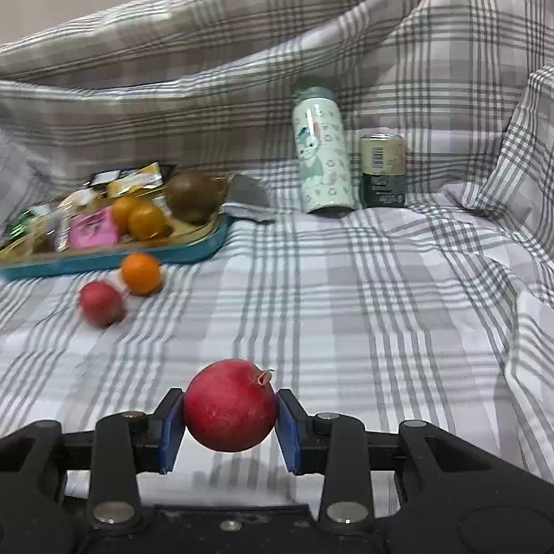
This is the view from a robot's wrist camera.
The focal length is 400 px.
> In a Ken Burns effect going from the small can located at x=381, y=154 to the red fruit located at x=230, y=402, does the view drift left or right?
Left
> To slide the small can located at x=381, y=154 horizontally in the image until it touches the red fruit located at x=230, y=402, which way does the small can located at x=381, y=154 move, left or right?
Left
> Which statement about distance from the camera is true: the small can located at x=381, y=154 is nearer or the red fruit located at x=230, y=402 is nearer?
The red fruit is nearer
